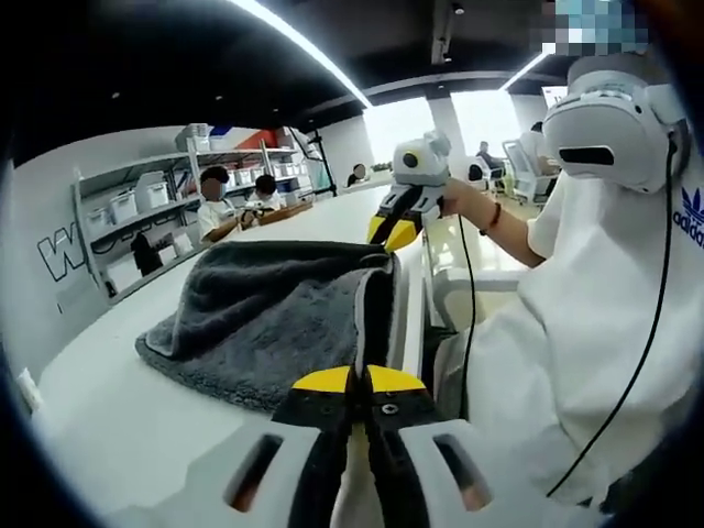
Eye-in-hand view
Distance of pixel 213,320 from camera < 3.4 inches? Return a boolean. false
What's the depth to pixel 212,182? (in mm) It's roughly 1434 millimeters from the lens.
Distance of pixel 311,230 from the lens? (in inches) 27.2 inches, roughly.
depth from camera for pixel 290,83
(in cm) I'd say 287.3 centimeters.
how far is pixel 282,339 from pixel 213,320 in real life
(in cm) Estimated: 8.6 centimeters.
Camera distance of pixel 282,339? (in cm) It's roughly 17.5 centimeters from the lens.
